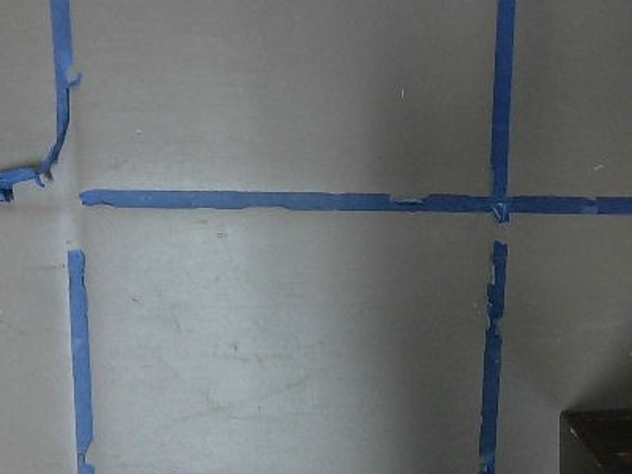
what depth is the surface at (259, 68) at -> 0.407 metres from the camera.
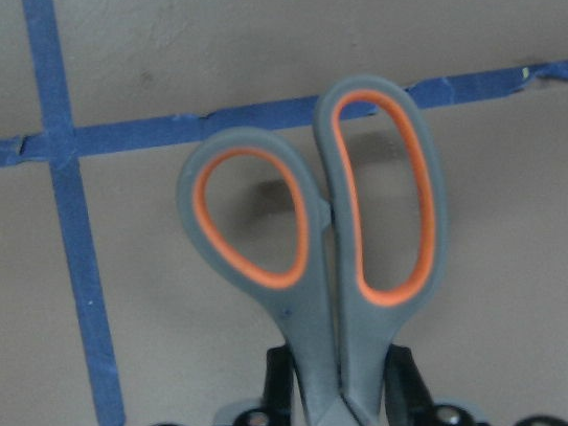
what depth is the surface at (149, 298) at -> 0.176 metres from the camera.
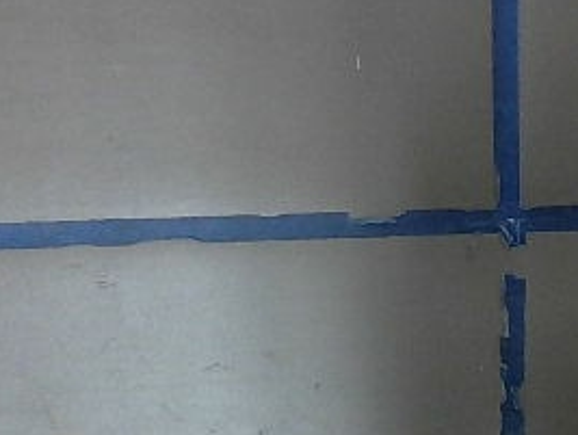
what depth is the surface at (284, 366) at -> 0.405 metres from the camera.
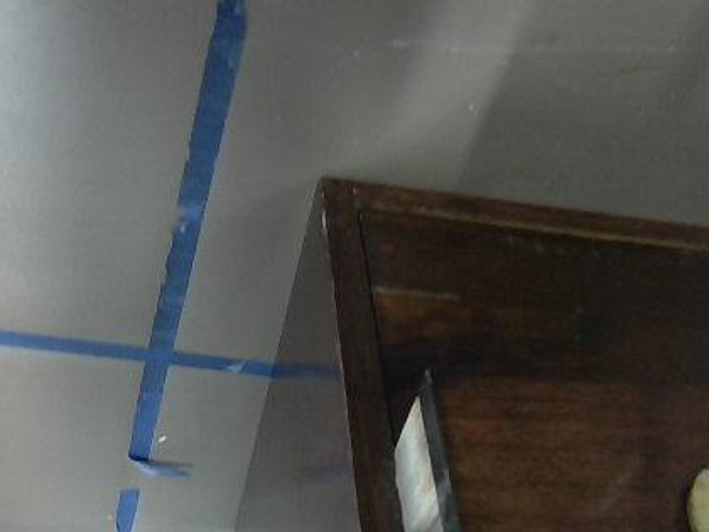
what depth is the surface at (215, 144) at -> 0.274 metres from the camera.
